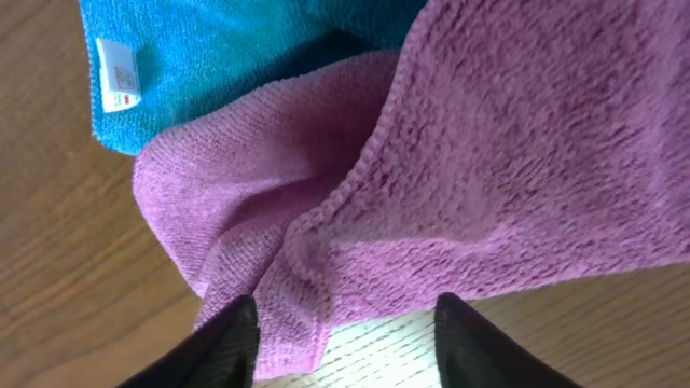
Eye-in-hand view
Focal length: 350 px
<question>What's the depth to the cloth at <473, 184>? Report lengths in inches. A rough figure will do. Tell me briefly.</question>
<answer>Maybe 4 in.</answer>
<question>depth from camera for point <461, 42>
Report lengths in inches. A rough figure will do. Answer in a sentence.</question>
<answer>It's 3 in away.</answer>
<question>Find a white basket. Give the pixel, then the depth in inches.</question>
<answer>I don't see a white basket.</answer>
